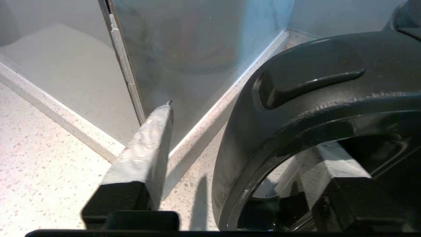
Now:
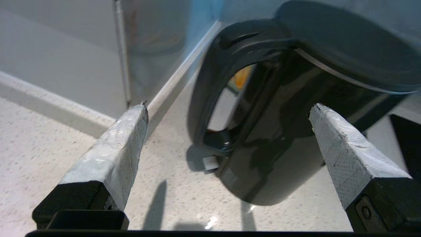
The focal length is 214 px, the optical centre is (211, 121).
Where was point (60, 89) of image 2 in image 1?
[87, 116]
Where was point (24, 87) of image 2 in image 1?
[60, 110]
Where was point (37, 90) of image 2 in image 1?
[70, 115]
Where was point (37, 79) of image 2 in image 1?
[69, 104]
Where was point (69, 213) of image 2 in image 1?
on the gripper
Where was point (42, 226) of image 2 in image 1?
on the gripper
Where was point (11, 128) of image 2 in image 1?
[46, 152]
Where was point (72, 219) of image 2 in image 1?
on the gripper
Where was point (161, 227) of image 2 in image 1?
out of view
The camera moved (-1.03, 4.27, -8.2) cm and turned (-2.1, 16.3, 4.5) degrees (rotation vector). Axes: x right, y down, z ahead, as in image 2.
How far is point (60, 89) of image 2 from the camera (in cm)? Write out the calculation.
Same point in image 1: (87, 116)
Lens distortion: small
With the camera's turn undone = (87, 116) rotated by (2.1, -16.3, -4.5) degrees = (-14, 121)
Parallax in x = -14 - 60 = -74 px
Pixels from centre = -14 - 211 = -225 px
Depth = (focal length · move right - pixels from centre · move ahead) / parallax = (214 · (-1.03) - (-225) · (-8.2)) / (-74) = (-220.42 - 1845) / (-74) = -2065.42 / (-74) = 27.9 cm
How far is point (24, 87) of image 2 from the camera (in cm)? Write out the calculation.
Same point in image 1: (60, 110)
Lens distortion: small
With the camera's turn undone = (60, 110) rotated by (2.1, -16.3, -4.5) degrees = (-59, 116)
Parallax in x = -59 - 24 = -83 px
Pixels from centre = -59 - 211 = -270 px
Depth = (focal length · move right - pixels from centre · move ahead) / parallax = (214 · (-1.03) - (-270) · (-8.2)) / (-83) = (-220.42 - 2214) / (-83) = -2434.42 / (-83) = 29.3 cm
